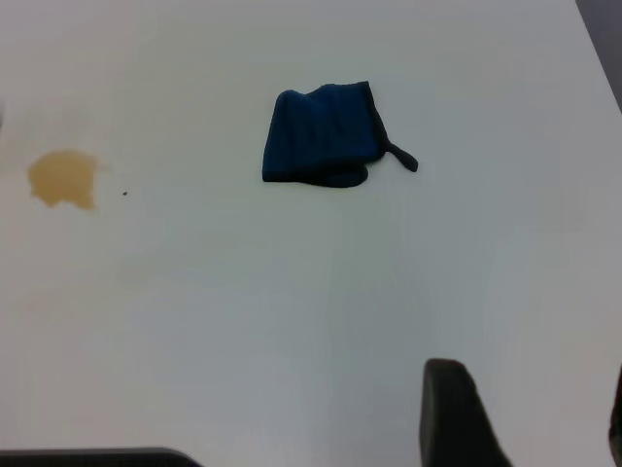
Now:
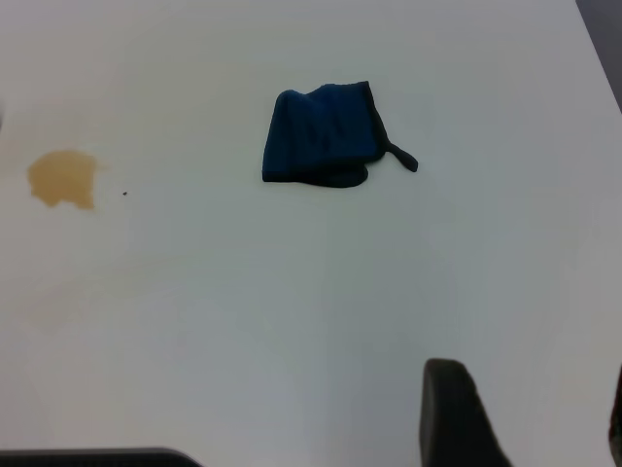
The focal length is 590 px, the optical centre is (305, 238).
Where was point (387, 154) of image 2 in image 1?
[387, 154]
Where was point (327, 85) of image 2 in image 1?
[327, 85]
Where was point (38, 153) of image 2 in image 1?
[38, 153]
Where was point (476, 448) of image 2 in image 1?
on the gripper
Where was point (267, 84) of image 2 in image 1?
[267, 84]
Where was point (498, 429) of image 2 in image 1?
[498, 429]
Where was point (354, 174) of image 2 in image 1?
[354, 174]
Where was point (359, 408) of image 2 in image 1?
[359, 407]
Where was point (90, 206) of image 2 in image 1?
[90, 206]
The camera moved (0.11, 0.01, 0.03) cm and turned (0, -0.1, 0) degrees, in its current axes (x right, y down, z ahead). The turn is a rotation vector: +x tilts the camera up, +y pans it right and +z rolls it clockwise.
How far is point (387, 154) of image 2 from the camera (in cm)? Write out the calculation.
Match in image 1: (387, 154)
Lens distortion: small
With the camera's turn undone = (387, 154) rotated by (0, 0.1, 0) degrees = (388, 154)
Shift in x = 388 - 387 = 1 px, too small to triangulate
Estimated depth ≈ 60.5 cm
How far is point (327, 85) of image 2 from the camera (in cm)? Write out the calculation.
Match in image 1: (327, 85)
Lens distortion: small
With the camera's turn undone = (327, 85) rotated by (0, 0.1, 0) degrees = (328, 85)
Shift in x = 328 - 327 = 1 px, too small to triangulate
Estimated depth ≈ 65.1 cm
